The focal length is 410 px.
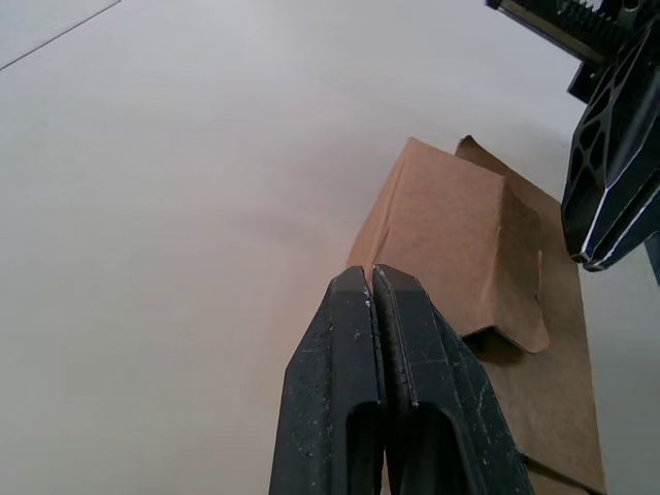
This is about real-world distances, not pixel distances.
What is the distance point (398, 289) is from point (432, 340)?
0.046ft

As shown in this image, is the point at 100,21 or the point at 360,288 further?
the point at 100,21

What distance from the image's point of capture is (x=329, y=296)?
7.9cm

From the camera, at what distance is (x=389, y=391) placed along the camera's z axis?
0.062 metres

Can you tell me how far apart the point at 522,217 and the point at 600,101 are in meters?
0.040

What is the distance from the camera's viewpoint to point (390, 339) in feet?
0.222

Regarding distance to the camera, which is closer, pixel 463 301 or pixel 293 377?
pixel 293 377

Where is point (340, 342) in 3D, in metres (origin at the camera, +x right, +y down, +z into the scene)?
(0.001, 0.016, 0.066)

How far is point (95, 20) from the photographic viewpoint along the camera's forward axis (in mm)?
284

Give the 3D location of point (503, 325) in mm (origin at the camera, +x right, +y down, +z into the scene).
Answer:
(41, 19, 96)

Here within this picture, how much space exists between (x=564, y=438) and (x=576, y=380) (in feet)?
0.055

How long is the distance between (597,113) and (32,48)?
0.306 meters

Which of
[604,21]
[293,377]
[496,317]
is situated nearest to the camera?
[293,377]

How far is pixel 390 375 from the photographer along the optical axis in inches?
2.48

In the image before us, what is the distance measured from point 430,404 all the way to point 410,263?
52 millimetres

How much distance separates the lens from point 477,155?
14.6 centimetres

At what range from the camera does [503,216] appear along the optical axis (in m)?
0.118

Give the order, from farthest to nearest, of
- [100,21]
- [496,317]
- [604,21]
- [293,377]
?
1. [100,21]
2. [604,21]
3. [496,317]
4. [293,377]

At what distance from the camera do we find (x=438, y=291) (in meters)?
0.101

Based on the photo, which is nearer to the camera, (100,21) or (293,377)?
(293,377)

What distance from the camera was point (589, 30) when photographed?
0.461 ft

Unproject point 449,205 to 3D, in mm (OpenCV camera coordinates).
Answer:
(34, -11, 117)

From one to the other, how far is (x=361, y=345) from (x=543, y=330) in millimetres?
62
